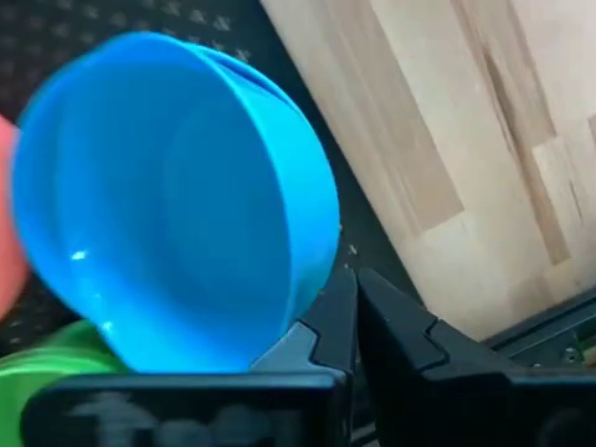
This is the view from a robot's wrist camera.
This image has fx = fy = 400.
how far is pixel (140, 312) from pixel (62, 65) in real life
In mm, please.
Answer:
119 millimetres or so.
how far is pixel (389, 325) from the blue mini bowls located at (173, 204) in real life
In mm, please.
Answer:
141 millimetres or so.
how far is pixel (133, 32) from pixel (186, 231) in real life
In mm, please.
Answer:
93 millimetres or so.
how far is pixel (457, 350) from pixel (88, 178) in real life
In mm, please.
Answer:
161 millimetres or so.
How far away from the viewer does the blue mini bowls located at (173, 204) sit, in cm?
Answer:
Roughly 19.1 centimetres.
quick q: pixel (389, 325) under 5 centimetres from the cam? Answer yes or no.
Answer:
No.
